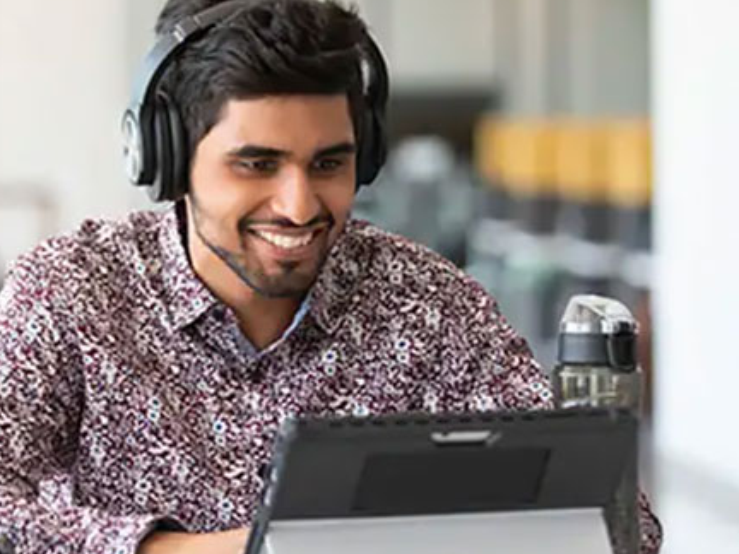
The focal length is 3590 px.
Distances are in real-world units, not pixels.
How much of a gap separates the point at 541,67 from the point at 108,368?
15.5 metres

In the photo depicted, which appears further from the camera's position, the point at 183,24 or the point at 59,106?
the point at 59,106

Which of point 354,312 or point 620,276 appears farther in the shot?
point 620,276

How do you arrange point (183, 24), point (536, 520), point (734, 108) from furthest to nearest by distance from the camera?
point (734, 108), point (183, 24), point (536, 520)

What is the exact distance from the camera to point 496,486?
2.67m

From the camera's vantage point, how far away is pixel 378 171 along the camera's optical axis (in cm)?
343

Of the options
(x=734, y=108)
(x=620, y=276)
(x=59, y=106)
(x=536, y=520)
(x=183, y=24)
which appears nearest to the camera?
(x=536, y=520)

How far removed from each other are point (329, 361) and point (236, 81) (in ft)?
1.03

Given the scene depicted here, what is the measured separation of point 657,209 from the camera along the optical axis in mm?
7531

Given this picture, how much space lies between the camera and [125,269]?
3.34 meters

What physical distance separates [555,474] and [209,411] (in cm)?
65

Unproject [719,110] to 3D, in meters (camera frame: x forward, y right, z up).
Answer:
(6.93, 0.67, 0.32)

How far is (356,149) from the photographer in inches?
130

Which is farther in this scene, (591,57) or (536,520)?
(591,57)

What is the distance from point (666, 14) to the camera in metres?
7.26

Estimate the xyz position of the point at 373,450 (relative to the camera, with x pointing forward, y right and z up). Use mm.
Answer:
(2566, 3, -124)

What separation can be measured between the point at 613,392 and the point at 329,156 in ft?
1.15

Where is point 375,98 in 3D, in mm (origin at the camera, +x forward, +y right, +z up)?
(3356, 6, 167)

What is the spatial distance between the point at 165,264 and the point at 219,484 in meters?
0.23

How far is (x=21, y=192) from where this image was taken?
17200 millimetres

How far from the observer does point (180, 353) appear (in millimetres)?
3286

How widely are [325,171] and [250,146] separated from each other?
7 centimetres

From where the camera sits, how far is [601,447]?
268 centimetres
